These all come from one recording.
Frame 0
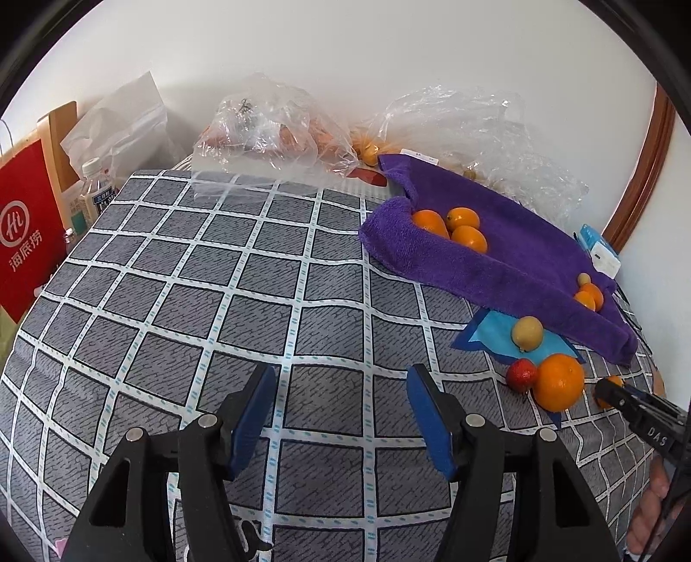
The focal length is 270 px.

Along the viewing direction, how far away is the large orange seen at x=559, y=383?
4.8 inches

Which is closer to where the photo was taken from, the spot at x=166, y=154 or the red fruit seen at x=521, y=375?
The red fruit seen at x=521, y=375

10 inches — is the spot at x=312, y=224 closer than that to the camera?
Yes

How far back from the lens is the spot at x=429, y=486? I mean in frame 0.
3.8 inches

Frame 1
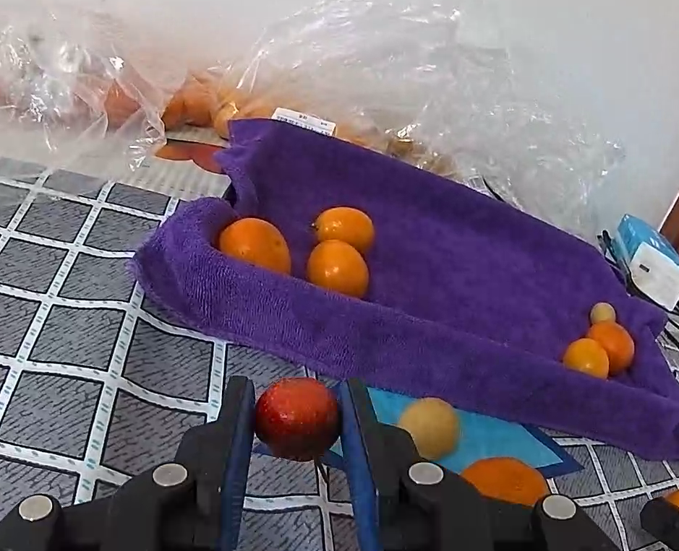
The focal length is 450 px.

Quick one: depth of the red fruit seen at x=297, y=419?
4.1 inches

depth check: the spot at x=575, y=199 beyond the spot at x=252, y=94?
Yes

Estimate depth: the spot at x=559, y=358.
10.7 inches

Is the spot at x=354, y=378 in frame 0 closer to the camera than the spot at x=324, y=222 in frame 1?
Yes

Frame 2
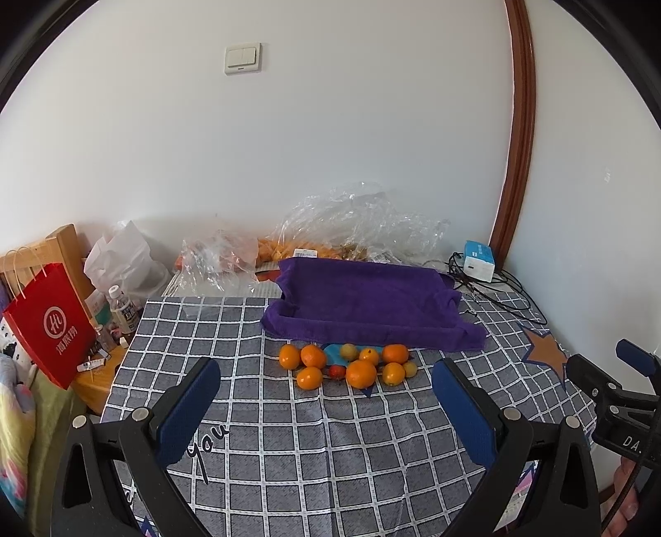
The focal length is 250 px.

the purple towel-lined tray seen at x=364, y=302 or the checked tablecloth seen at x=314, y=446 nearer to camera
The checked tablecloth

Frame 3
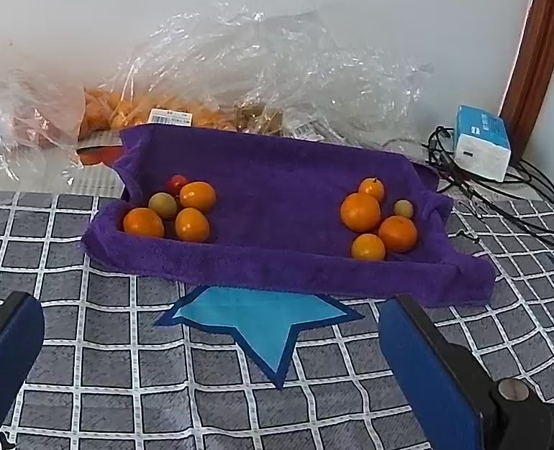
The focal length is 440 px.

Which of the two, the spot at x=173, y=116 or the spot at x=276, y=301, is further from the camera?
The spot at x=173, y=116

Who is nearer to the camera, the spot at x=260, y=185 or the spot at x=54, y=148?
The spot at x=54, y=148

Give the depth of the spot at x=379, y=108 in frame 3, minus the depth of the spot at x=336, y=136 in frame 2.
3.2 inches

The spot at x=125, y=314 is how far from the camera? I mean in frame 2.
17.4 inches

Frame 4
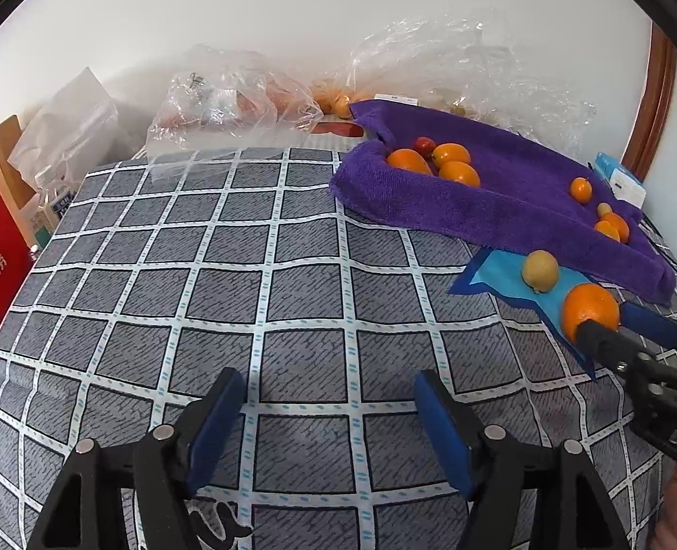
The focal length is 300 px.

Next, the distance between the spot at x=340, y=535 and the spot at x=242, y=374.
3.0 inches

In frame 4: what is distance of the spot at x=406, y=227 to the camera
7.5 inches

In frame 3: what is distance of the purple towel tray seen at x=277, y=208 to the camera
18.7 inches

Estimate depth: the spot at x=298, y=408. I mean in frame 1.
4.2 inches

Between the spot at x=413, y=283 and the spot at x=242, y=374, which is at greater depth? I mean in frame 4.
The spot at x=413, y=283

